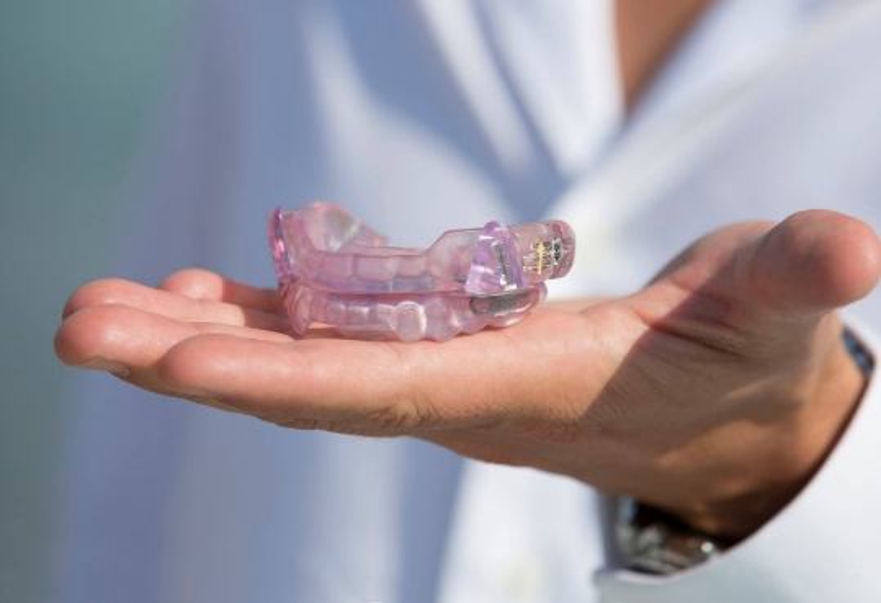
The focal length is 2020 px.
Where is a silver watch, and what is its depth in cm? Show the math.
Position in the image: (674, 535)
Edge pixels: (628, 567), (867, 352)
Size in the image = √((867 − 628)² + (567 − 352)²) = 321 px
Actual size ≈ 7.5 cm
Depth = focal length × actual size ÷ size in the image = 2020 × 7.5 ÷ 321 = 47.2 cm
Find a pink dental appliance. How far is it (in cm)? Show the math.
Position in the image: (411, 278)
Edge pixels: (277, 275), (564, 275)
Size in the image = 564 − 277 = 287 px
Actual size ≈ 6.2 cm
Depth = focal length × actual size ÷ size in the image = 2020 × 6.2 ÷ 287 = 43.6 cm
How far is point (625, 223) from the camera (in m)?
0.52
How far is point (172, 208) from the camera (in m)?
0.60
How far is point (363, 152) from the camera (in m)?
0.56
